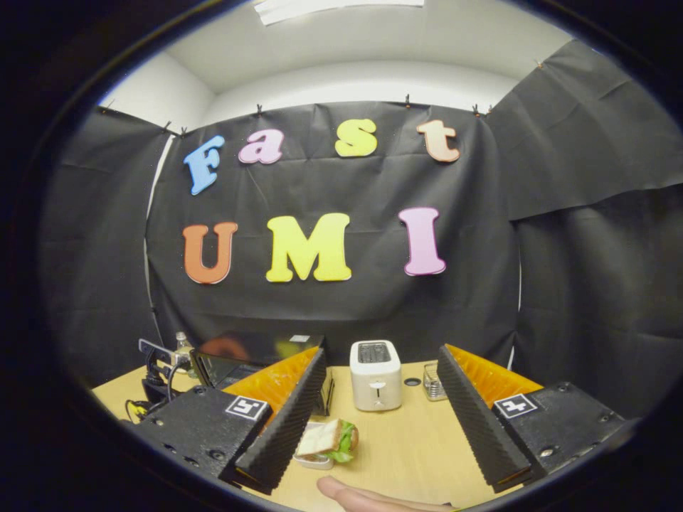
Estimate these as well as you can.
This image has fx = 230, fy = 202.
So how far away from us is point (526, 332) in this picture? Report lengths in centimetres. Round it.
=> Roughly 66 centimetres.
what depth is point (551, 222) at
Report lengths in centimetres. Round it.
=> Maybe 55 centimetres.
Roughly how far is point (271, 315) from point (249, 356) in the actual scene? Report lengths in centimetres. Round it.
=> My estimate is 41 centimetres.
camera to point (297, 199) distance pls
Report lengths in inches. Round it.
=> It's 36 inches away.
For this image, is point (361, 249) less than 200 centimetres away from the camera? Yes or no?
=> Yes
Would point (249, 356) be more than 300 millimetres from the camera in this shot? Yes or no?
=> Yes
